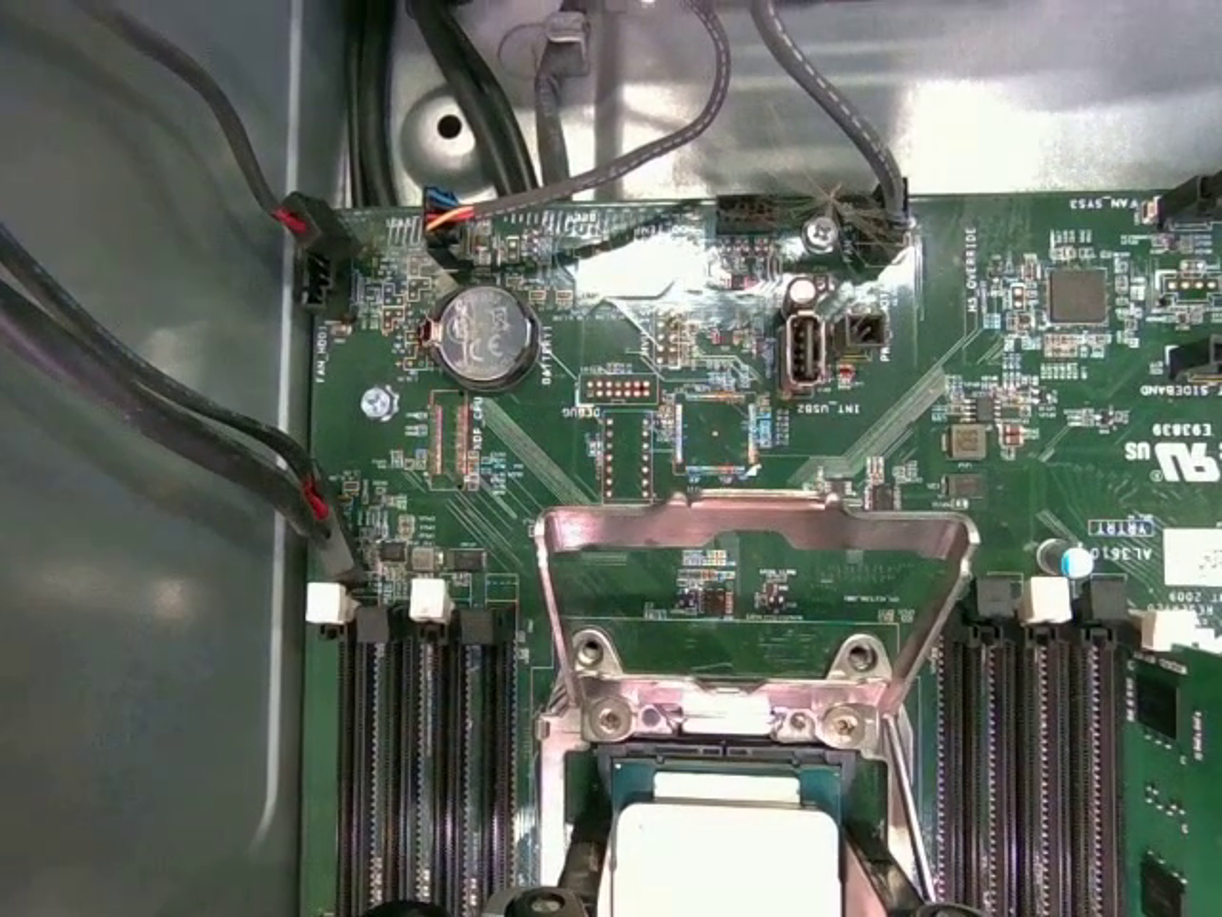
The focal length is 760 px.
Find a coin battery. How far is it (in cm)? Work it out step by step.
Location: (482, 339)
Endpoints: (445, 298), (522, 375)
Span in the image = sqrt((522 - 445)^2 + (375 - 298)^2) = 109 px
Real span ≈ 2.2 cm
Depth = focal length * real span / span in the image = 760 * 2.2 / 109 = 15.3 cm
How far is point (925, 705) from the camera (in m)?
0.16
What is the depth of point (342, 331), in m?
0.16
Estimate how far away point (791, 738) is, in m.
0.15
